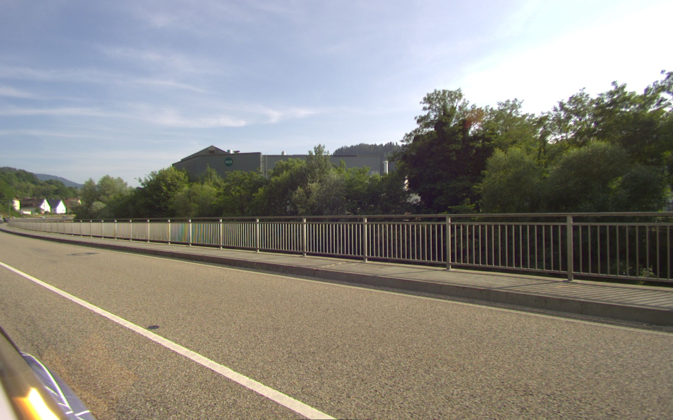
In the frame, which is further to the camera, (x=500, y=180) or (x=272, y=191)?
(x=272, y=191)

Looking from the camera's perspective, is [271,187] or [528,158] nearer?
[528,158]

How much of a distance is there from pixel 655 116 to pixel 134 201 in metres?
85.3

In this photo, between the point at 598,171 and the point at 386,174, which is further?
the point at 386,174

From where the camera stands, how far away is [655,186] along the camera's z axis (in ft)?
73.9

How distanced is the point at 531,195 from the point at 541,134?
2502cm

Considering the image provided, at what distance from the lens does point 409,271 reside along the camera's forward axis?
34.1 meters

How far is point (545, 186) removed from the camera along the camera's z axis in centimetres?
2955

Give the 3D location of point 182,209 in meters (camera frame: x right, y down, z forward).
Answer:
(-26.14, 0.14, 61.62)

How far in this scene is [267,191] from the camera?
45601 millimetres

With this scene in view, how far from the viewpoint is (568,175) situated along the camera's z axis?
90.0 ft

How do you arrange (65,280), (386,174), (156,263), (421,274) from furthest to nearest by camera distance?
1. (386,174)
2. (421,274)
3. (156,263)
4. (65,280)

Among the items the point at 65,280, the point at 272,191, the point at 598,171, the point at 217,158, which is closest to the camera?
the point at 65,280

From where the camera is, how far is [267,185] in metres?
54.5

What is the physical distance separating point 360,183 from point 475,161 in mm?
12459

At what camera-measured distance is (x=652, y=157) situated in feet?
107

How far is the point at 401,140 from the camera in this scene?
4170cm

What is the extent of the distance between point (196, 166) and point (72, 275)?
7549 centimetres

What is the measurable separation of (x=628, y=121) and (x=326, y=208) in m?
28.6

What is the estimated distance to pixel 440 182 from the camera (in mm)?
36158

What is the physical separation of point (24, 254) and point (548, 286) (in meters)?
33.9

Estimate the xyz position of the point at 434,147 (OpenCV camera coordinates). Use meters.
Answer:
(11.11, -6.44, 37.77)

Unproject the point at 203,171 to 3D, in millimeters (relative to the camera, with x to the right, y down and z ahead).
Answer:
(-28851, -8271, 78933)
